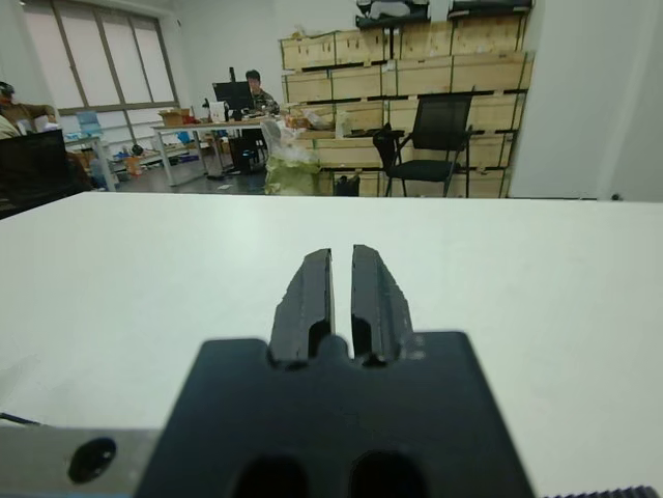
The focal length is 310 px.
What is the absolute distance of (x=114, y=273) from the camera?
1.265 ft

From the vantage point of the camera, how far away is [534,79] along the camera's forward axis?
2098 mm

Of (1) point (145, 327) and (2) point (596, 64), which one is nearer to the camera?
(1) point (145, 327)

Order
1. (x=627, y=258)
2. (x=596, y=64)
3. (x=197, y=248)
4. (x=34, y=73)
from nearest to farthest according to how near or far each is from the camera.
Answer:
1. (x=627, y=258)
2. (x=197, y=248)
3. (x=596, y=64)
4. (x=34, y=73)

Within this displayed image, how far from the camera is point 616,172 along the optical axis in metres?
2.111

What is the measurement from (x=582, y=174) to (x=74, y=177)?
3.479 meters

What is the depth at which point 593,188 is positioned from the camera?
222.4cm

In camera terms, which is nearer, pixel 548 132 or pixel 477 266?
pixel 477 266

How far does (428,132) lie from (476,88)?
0.546m

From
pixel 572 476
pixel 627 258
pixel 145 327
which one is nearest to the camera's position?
pixel 572 476

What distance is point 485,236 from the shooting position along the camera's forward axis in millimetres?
423

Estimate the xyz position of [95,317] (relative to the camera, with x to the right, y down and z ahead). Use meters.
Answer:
(-0.245, 0.051, 0.304)

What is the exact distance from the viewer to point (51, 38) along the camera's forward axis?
351.8 centimetres

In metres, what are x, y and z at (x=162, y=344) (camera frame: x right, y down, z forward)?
(-0.155, 0.067, 0.264)

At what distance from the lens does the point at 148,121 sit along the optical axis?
478.8cm

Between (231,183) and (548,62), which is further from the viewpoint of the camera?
(231,183)

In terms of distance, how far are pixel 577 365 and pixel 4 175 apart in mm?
2517

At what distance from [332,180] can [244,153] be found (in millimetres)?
1740

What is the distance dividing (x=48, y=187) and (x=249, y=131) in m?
2.454

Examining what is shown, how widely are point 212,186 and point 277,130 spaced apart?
142.3cm

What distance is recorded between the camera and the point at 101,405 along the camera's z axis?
21.1 cm

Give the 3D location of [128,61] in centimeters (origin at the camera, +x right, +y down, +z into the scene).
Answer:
(-313.6, -300.6, 443.9)

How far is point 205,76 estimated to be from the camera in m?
4.612
